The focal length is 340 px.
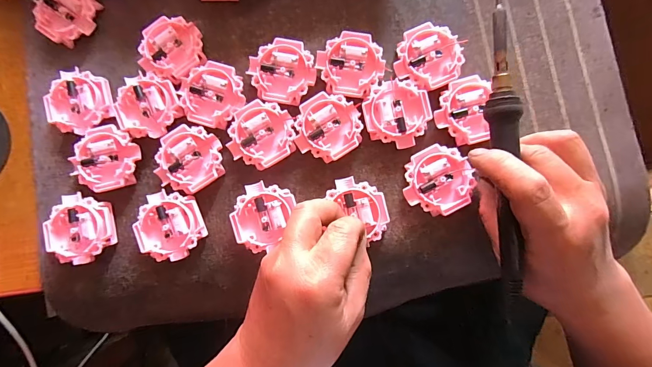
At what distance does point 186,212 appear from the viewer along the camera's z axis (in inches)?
10.50

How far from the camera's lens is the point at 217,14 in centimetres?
29.8

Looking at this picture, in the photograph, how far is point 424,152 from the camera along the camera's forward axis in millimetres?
267

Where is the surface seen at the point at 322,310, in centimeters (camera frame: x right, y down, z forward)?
(-0.2, 7.5, 19.8)

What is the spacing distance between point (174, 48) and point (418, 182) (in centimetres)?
23.1

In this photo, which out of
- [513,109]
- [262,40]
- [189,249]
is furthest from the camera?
[262,40]

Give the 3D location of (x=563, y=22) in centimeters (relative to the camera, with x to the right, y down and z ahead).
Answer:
(20.1, -13.6, 28.5)

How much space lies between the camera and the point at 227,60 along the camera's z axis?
29.0cm

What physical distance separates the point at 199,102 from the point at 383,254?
196 mm

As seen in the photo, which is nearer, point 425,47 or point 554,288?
point 554,288

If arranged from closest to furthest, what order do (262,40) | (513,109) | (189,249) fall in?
1. (513,109)
2. (189,249)
3. (262,40)

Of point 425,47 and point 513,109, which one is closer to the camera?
point 513,109

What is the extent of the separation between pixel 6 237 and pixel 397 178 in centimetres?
34.4

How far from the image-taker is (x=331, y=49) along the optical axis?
0.275 meters

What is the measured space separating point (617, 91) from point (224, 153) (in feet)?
1.071

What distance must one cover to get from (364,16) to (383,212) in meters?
0.169

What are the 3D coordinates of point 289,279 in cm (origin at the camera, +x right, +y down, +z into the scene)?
(-2.2, 5.7, 20.1)

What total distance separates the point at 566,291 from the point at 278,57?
0.264 metres

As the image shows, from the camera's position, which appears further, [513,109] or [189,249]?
[189,249]

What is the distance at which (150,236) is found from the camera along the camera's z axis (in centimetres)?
27.0

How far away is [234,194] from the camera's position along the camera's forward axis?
0.281 m

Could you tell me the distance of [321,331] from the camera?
20.1cm

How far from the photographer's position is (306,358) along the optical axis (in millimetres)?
208
